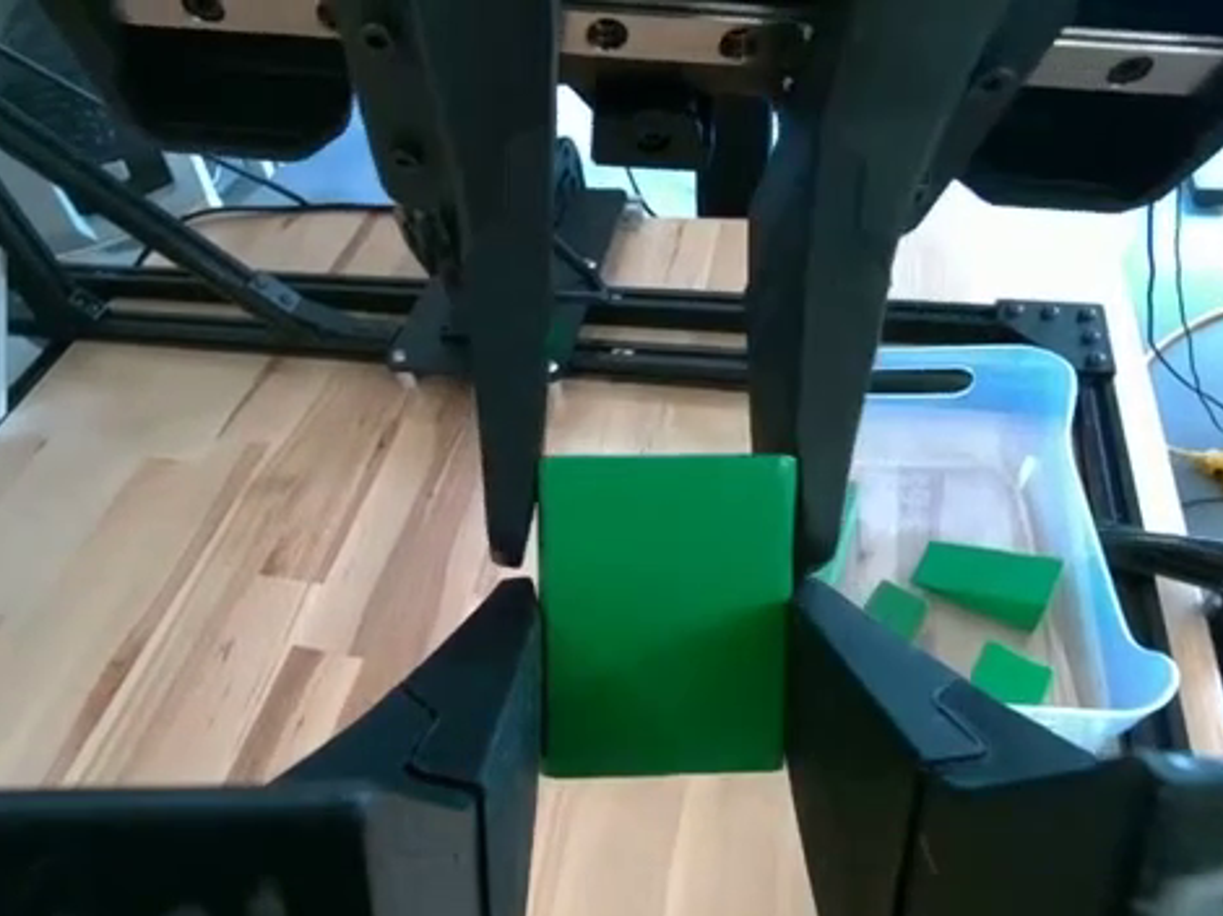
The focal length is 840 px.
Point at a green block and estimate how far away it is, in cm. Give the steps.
Pixel: (664, 618)
Edge pixels: (667, 456), (667, 774)
Size in the image = 774 - 456 = 318 px
Actual size ≈ 3.7 cm
Distance = focal length · actual size / size in the image = 840 · 3.7 / 318 = 9.8 cm
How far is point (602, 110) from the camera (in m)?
0.136
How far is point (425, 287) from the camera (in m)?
0.636
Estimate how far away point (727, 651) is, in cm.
9.8
